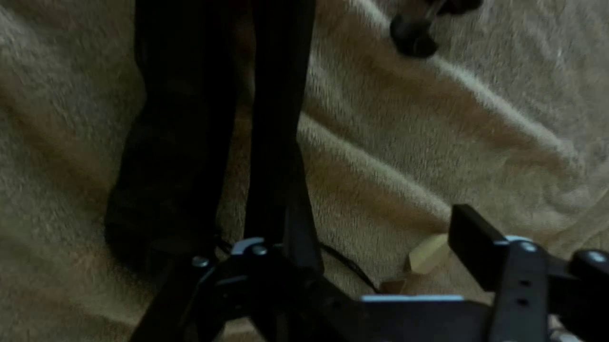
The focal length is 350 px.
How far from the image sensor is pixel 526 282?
3.68 inches

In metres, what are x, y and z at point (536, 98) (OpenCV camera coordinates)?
(0.279, -0.091, 0.424)

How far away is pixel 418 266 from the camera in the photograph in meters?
0.385

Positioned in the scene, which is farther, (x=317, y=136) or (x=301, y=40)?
(x=317, y=136)

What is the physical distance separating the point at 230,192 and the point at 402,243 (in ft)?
0.674

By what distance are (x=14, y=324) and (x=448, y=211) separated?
1.300ft

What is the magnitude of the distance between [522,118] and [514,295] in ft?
1.289

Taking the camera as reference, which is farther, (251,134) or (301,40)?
(251,134)

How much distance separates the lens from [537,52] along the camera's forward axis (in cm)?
40.3

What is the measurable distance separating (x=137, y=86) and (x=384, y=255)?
0.929ft

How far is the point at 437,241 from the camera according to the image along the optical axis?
0.393 metres

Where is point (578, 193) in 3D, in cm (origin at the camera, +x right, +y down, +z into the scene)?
(40.2, 3.0, 51.6)

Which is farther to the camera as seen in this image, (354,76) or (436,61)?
(436,61)

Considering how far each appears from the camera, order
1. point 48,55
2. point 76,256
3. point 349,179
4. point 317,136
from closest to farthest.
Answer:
point 48,55
point 76,256
point 317,136
point 349,179

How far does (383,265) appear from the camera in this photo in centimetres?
37.8

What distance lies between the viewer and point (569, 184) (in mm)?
500

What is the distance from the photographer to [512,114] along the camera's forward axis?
1.311ft

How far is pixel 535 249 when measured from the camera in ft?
0.386

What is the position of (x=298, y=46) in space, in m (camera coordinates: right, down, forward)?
(-0.005, -0.081, 0.222)

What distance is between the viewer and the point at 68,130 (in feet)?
0.710

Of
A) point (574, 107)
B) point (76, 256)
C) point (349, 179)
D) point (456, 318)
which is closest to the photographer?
point (456, 318)

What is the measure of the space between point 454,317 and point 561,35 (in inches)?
18.25

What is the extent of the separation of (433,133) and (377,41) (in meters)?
0.122
